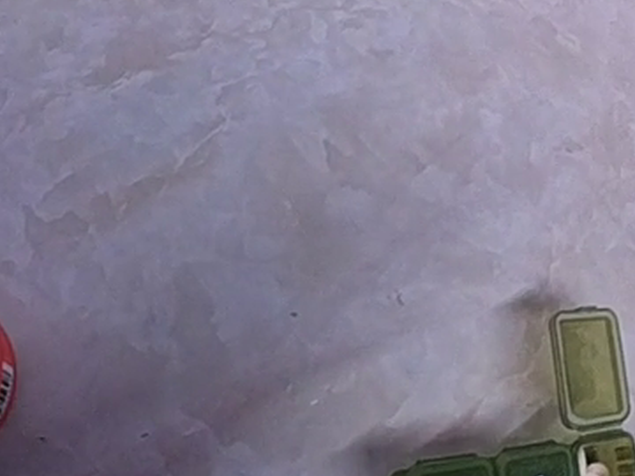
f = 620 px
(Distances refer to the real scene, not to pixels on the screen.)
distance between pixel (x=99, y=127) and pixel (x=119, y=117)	0.3 inches
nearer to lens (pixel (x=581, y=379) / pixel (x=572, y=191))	pixel (x=581, y=379)
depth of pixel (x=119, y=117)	8.5 inches
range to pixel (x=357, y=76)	9.6 inches
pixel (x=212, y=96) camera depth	9.0 inches
